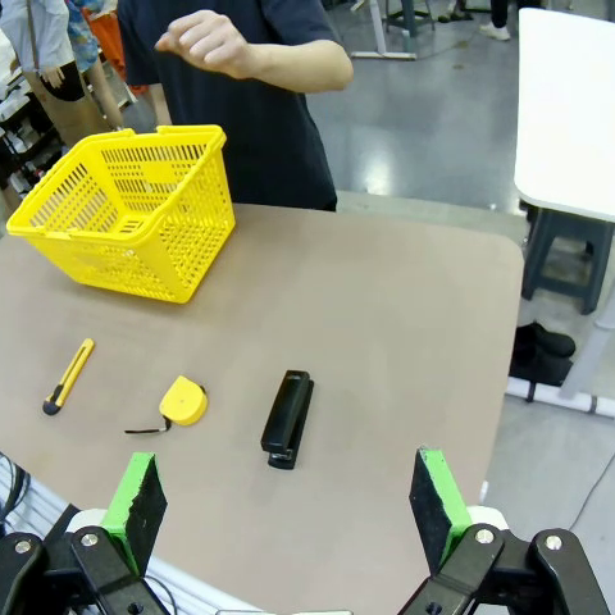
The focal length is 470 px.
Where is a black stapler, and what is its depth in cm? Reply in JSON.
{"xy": [288, 413], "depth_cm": 53.3}
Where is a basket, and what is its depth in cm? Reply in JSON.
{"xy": [83, 214], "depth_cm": 83.4}
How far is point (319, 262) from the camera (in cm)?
71.6
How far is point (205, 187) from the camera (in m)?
0.673
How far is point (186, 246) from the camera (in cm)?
67.9
